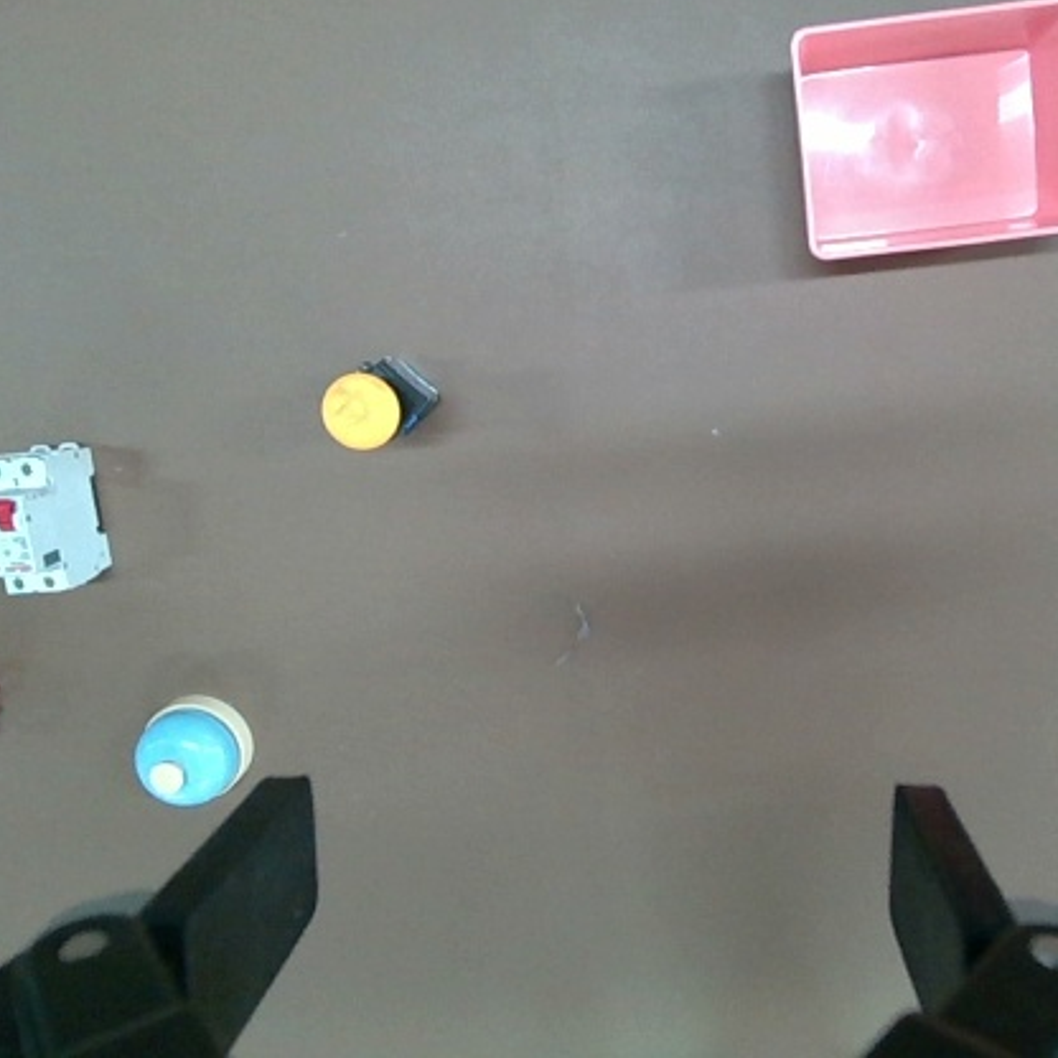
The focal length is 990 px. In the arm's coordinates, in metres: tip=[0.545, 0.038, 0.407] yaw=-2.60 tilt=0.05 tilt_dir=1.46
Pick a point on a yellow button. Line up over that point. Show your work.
Yellow button: at (357, 408)
Going straight down, the gripper lands at: (672, 445)
Gap right in the image ≈ -0.154 m
Gap up in the image ≈ 0.032 m
Image right, in the arm's axes = (cos(yaw), sin(yaw)) = (cos(-2.60), sin(-2.60)) = (-0.857, -0.516)
Image up, in the arm's axes = (-sin(yaw), cos(yaw)) = (0.516, -0.857)
Move = gap right × image right + gap up × image up = -0.154 × (-0.857, -0.516) + 0.032 × (0.516, -0.857) = (0.148, 0.052) m
Target = tip + move = (0.545, 0.038) + (0.148, 0.052) = (0.693, 0.090) m
Length of the move = √(0.148² + 0.052²) = 0.157 m
Already lined up (within 0.02 m)? 0.157 ≥ 0.02, so no
